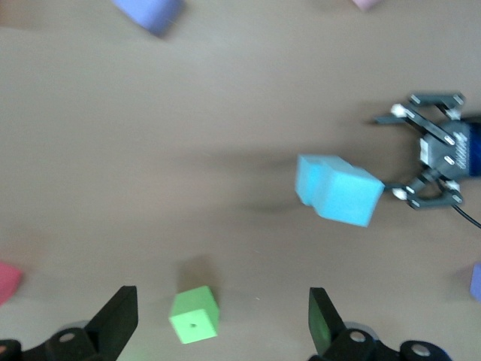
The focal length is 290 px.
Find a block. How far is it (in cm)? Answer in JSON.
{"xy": [194, 312], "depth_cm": 46.6}
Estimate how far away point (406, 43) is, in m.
0.408
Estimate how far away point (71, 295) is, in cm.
52.2
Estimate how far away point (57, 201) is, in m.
0.467
